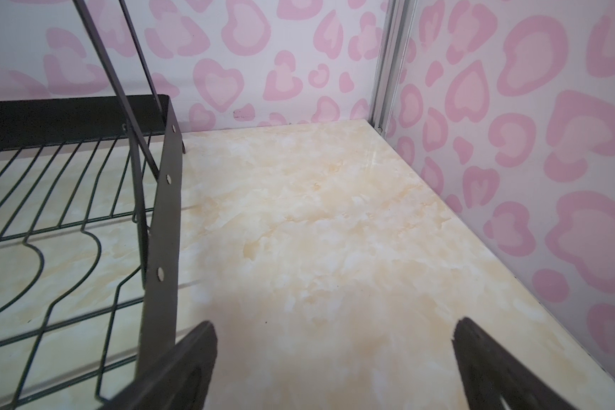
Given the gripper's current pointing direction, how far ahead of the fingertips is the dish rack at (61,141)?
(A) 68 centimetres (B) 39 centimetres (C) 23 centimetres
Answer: C
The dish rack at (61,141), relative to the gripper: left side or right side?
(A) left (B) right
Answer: A
